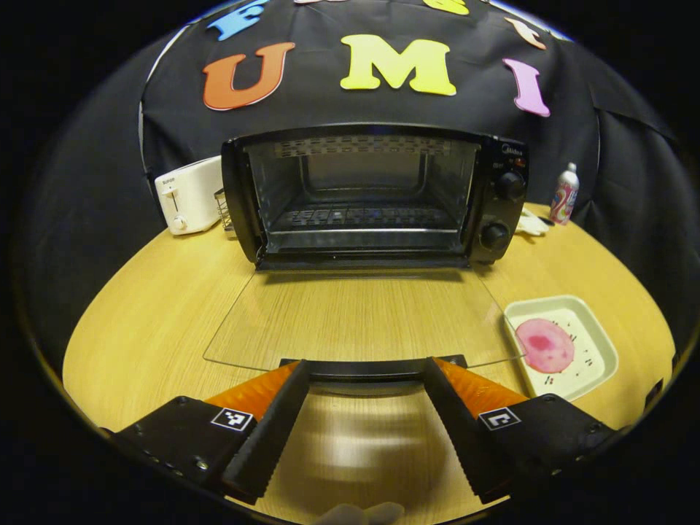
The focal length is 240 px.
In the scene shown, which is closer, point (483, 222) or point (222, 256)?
point (483, 222)

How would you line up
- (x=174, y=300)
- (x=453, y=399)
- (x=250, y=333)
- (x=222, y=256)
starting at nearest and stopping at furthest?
(x=453, y=399) → (x=250, y=333) → (x=174, y=300) → (x=222, y=256)

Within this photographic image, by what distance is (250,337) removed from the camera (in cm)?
20.6

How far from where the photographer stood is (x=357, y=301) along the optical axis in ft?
0.787

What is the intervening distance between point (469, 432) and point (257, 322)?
0.710 ft

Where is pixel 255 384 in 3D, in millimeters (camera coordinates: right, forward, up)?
(-54, 105, -75)

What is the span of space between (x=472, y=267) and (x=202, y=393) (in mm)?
347

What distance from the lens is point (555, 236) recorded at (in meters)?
0.333

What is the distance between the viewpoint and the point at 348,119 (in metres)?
0.501

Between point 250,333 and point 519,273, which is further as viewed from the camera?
point 519,273

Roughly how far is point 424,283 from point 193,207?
42.7 centimetres

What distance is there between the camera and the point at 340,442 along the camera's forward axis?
0.392 feet

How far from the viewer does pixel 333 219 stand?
30.7 cm

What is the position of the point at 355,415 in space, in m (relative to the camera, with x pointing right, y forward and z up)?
(0.001, 0.139, -0.130)

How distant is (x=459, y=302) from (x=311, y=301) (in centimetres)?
15.9

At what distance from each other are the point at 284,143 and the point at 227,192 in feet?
0.282

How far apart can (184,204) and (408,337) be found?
1.475 ft

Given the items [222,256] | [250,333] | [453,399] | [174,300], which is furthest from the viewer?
[222,256]

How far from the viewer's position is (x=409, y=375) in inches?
5.49

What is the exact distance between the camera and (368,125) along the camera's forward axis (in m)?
0.174

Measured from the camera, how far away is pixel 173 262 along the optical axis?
0.320 meters

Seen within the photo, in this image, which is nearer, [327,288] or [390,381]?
[390,381]

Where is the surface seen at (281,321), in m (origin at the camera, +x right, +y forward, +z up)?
(-0.071, 0.223, -0.067)
